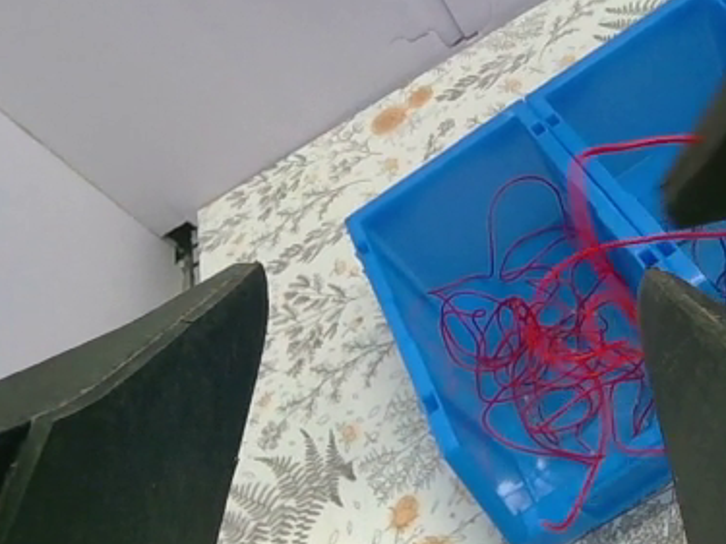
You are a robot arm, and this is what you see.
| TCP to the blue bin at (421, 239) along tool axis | 10 in. |
